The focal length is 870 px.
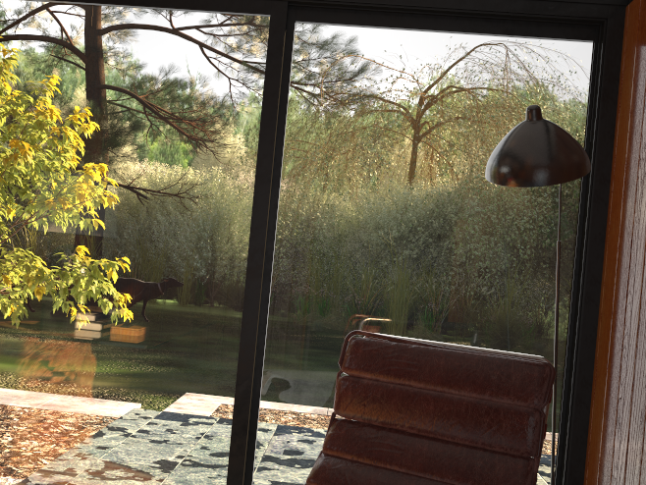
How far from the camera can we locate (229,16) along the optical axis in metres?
2.90

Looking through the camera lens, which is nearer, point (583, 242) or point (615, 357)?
point (615, 357)

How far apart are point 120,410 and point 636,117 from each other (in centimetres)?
186

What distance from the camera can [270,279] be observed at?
9.55ft

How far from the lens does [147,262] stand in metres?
2.88

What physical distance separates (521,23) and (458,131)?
16.0 inches

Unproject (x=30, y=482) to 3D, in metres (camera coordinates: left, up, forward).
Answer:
(0.98, -0.81, 2.88)

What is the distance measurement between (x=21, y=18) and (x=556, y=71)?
5.91ft

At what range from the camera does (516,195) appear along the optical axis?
9.50 feet

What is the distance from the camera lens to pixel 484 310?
9.47ft

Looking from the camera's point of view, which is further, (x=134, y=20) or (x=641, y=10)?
(x=134, y=20)

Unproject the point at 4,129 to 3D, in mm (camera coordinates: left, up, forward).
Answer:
(1087, 387, 2913)

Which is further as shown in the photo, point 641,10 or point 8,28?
point 8,28

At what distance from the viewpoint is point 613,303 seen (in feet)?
8.77

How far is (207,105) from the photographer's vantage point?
9.49ft

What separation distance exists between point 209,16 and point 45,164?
75 centimetres

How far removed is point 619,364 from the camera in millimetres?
2553

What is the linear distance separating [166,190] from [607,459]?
160 cm

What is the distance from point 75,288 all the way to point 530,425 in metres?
1.56

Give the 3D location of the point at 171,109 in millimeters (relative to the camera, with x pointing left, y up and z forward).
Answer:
(509, 446, 2897)

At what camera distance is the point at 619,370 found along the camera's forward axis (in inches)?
100
